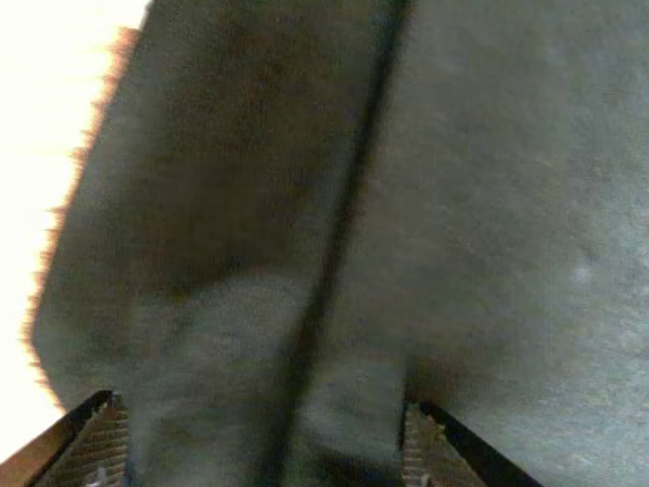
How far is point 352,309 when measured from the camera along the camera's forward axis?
0.347 ft

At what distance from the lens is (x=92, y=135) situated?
9.6 centimetres

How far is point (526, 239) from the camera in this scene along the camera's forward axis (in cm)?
10.2

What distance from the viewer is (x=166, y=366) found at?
0.112 metres

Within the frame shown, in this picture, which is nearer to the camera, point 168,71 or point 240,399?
point 168,71

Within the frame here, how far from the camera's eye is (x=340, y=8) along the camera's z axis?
8.8 cm

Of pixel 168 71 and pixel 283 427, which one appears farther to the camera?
pixel 283 427

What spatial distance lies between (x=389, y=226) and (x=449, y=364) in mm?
33

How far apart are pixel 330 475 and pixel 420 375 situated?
0.034 meters

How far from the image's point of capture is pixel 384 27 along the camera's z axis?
3.50 inches

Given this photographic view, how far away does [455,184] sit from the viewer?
0.323 ft

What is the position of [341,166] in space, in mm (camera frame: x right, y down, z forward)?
(3, -14, 97)

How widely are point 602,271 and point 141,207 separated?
91mm

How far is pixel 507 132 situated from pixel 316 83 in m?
0.035

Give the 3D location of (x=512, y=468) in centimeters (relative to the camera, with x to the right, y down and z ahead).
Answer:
(2.4, 3.0, 7.0)

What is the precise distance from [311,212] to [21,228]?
6.2cm

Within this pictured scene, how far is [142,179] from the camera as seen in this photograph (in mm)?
99

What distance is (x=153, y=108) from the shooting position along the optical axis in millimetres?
94

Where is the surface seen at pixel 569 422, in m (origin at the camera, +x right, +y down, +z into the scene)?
(0.052, 0.038, 0.115)

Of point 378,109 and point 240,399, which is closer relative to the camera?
point 378,109

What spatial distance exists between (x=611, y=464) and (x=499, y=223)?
62mm
